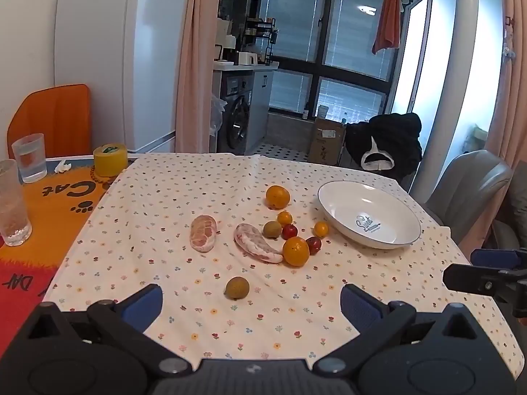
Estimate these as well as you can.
### check: width of the small brownish-yellow round fruit near (238, 286) < 1cm?
No.

### Could you work out the distance between the small brownish-yellow round fruit near (238, 286) and the white bowl near (365, 213)? Answer in cm.
Approx. 33.3cm.

### The small brownish-yellow round fruit near (238, 286) or the white bowl near (365, 213): which one is nearer the camera?
The small brownish-yellow round fruit.

